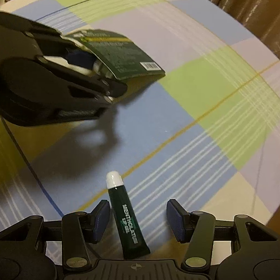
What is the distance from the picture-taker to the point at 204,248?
0.063m

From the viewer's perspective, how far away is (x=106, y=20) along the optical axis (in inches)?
10.78

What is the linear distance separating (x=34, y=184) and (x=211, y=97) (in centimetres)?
22.5

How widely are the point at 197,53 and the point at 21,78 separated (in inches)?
9.96

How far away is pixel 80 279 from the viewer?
43 mm

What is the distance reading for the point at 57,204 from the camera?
0.166m

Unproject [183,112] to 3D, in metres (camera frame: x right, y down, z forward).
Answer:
(0.049, -0.032, 0.227)

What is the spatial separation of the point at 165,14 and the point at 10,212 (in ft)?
1.200

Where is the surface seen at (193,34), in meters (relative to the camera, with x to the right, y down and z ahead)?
(0.087, -0.174, 0.294)

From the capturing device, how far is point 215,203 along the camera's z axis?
0.629 feet

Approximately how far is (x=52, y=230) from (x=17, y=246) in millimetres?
29

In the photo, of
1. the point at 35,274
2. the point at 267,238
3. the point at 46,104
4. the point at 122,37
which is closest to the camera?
the point at 35,274

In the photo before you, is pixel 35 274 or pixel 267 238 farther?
pixel 267 238

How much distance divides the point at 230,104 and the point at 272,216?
15.3 cm

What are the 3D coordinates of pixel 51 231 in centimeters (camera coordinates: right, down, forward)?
(-4.1, 4.2, 8.2)

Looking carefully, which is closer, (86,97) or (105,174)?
(86,97)

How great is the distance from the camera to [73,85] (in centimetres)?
11.9

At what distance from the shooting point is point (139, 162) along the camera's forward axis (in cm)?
19.5

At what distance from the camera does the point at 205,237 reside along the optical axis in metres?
0.072

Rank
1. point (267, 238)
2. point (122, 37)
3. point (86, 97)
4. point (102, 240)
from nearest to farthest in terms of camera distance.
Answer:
point (267, 238) < point (86, 97) < point (102, 240) < point (122, 37)

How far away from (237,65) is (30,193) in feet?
1.091

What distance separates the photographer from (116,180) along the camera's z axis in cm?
17.3

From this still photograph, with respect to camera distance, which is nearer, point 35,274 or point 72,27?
point 35,274
